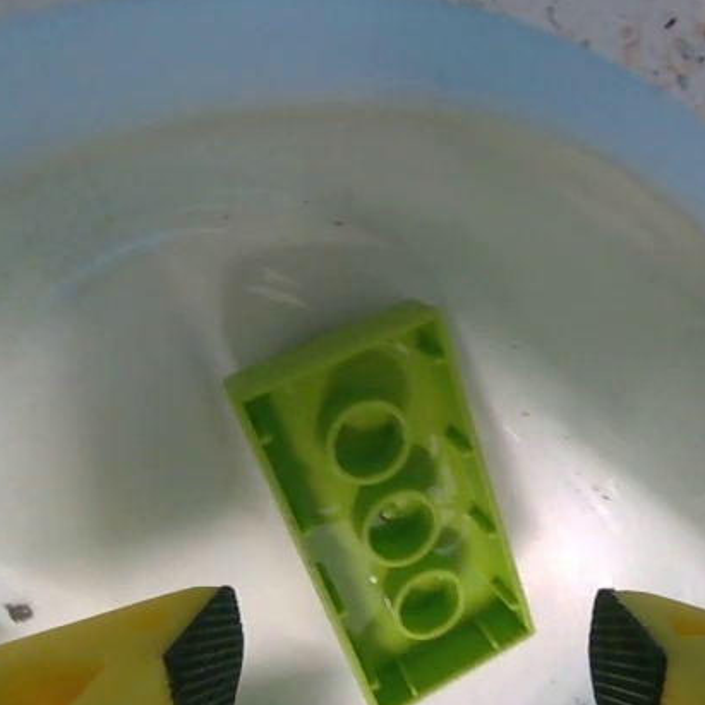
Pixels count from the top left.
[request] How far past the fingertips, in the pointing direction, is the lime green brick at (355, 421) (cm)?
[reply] about 2.0cm
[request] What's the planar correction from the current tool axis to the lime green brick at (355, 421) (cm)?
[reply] left 0.9cm, up 2.1cm
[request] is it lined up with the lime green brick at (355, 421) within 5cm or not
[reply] yes
